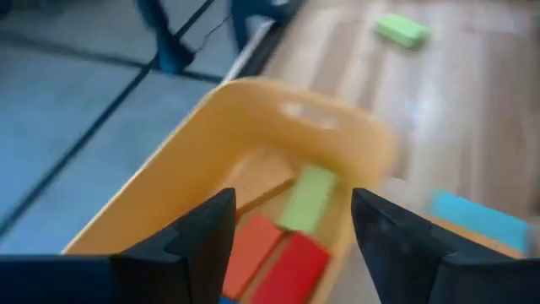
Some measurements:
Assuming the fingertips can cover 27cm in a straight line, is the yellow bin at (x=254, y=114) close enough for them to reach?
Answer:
Yes.
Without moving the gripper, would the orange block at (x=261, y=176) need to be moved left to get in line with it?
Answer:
No.
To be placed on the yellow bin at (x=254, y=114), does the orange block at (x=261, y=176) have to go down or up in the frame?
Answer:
Up.
